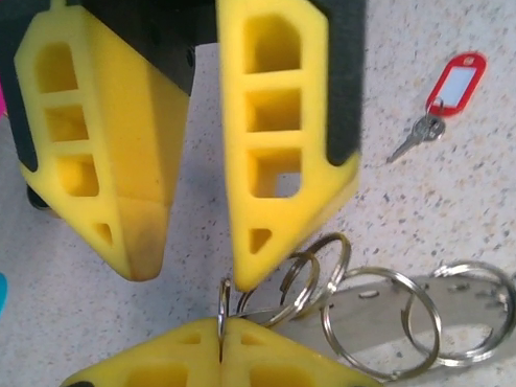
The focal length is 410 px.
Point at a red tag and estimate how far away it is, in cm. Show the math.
Location: (453, 89)
Opposite edges: (441, 75), (472, 93)
Size in pixels = sqrt((472 - 441)^2 + (93 - 75)^2) = 36 px
True size ≈ 2.3 cm
Distance = focal length * true size / size in pixels = 410 * 2.3 / 36 = 26.2 cm
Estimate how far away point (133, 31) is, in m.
0.098
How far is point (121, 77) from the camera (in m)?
0.092
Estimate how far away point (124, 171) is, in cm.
9.2
